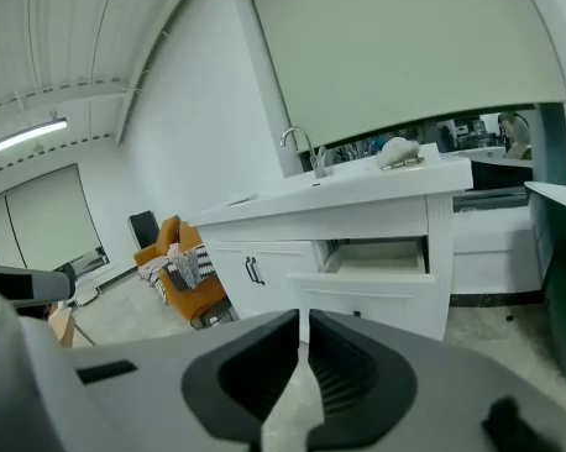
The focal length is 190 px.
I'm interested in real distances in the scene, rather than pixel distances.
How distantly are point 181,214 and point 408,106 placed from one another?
8.234ft

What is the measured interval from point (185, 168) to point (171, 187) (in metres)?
0.600

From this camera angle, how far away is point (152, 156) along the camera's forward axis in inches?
90.76

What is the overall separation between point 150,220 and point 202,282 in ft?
9.145

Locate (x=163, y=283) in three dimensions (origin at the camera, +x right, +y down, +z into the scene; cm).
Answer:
(-77.2, 36.9, 109.4)

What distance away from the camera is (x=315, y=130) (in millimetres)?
1024

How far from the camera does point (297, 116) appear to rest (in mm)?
1058

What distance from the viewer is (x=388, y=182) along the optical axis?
29.8cm

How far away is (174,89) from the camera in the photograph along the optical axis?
1.473 m

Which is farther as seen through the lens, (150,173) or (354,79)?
(150,173)

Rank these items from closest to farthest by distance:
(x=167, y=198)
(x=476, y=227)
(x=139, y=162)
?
(x=476, y=227)
(x=167, y=198)
(x=139, y=162)

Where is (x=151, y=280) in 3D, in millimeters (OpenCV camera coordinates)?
(-1276, 530, 1606)

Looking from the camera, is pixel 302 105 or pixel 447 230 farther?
pixel 302 105

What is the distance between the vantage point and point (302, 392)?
664mm

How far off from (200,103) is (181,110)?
15.28 inches

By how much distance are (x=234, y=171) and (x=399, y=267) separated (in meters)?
1.224

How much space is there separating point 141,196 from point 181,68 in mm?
2988

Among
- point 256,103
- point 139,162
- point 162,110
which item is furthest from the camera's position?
point 139,162

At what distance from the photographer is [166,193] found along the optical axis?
2.371 metres

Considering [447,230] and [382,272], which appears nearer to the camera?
[447,230]

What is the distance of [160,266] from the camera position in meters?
1.788

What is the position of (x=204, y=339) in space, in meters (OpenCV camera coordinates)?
(-0.033, 0.046, 0.069)

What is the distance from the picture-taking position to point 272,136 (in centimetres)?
101.8
